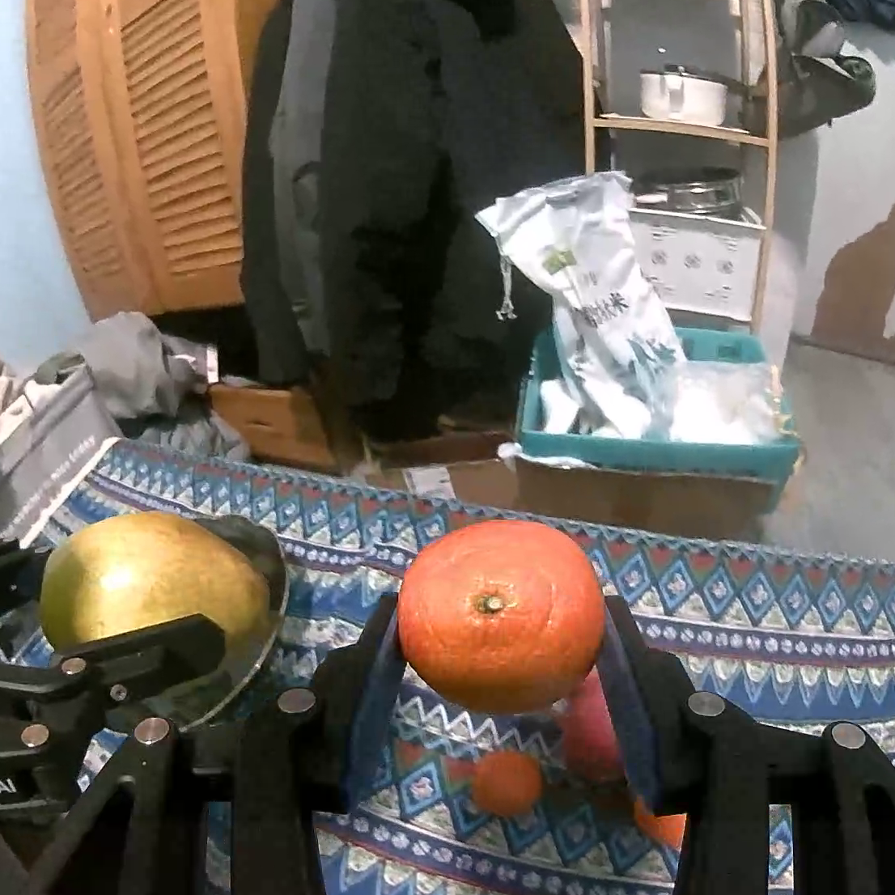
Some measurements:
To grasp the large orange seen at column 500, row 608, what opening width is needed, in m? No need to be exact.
Roughly 0.04 m
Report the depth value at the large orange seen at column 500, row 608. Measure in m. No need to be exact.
Roughly 0.09 m
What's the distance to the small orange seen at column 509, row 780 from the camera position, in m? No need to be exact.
Roughly 0.26 m
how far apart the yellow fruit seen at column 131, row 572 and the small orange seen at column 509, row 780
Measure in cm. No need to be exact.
Roughly 24 cm
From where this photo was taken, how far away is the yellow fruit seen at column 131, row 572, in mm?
Roughly 113 mm
